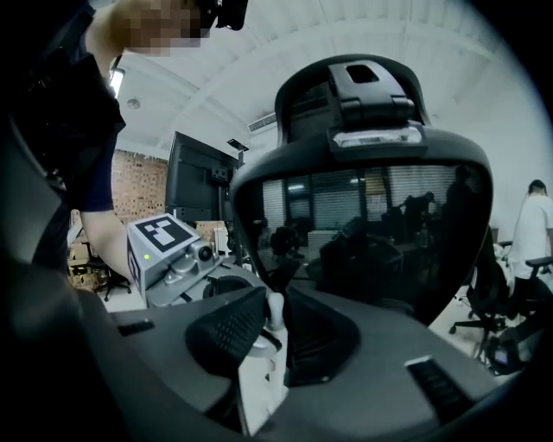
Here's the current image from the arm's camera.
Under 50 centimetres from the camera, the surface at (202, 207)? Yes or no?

No

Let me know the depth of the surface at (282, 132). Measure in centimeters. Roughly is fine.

23

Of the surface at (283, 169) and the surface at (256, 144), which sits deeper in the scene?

surface at (256, 144)

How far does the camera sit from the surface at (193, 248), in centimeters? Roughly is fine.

14

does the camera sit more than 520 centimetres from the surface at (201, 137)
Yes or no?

No

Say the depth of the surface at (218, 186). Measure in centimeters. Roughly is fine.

109

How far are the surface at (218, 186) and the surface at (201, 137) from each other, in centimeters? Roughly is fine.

239

